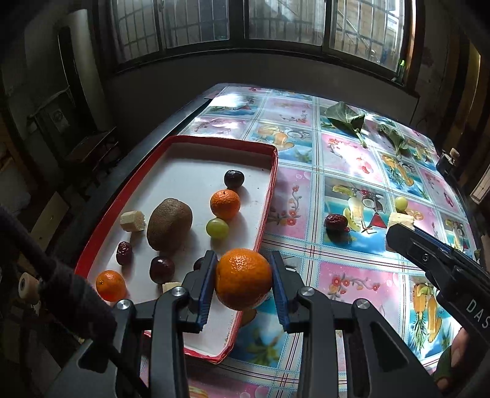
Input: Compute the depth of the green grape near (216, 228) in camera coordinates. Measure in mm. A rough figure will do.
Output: About 200 millimetres.
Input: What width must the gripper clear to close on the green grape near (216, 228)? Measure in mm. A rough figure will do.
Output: About 25 millimetres.
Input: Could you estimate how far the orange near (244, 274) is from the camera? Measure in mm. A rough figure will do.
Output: About 93 millimetres.
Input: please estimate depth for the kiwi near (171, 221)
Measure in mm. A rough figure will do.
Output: About 184 millimetres.
